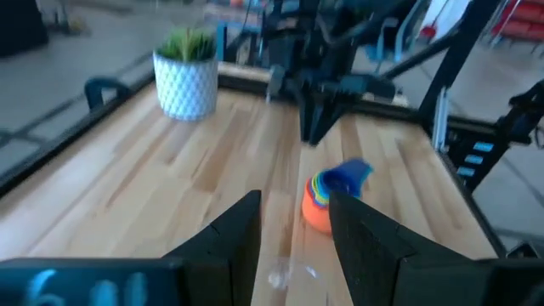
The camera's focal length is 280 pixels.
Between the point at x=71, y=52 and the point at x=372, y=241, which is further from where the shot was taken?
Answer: point at x=71, y=52
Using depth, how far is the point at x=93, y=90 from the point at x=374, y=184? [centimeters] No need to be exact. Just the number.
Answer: 64
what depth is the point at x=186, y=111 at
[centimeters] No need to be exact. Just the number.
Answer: 60
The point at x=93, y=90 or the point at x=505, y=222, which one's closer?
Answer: point at x=93, y=90
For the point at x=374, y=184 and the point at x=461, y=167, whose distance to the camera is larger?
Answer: point at x=461, y=167
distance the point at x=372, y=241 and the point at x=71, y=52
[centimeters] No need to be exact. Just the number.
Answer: 393
